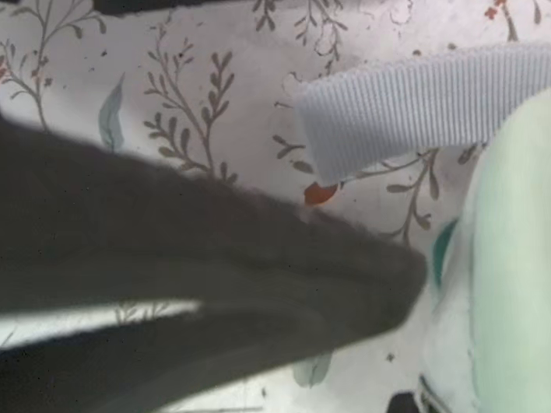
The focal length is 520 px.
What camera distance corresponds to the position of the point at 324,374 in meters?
0.137

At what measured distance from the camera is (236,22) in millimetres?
191

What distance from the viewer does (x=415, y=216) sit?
0.444 ft

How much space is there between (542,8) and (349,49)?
0.061m

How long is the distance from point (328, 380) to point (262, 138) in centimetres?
7.0

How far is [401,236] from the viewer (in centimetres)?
13.6

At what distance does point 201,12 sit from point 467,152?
117mm

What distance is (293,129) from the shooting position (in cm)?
16.5

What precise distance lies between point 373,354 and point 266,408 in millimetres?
30

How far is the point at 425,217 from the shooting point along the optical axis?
0.134m

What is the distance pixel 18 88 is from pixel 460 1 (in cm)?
17.9

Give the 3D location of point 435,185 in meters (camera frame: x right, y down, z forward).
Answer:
(0.042, -0.005, 0.134)

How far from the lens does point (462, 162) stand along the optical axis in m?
0.132

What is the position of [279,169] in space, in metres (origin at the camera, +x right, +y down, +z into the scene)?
(0.002, -0.011, 0.163)

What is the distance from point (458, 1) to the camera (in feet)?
0.479

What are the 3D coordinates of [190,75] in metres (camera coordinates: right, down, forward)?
(-0.028, -0.044, 0.194)

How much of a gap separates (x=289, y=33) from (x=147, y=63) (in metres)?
0.058

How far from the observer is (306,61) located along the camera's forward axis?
0.556 feet
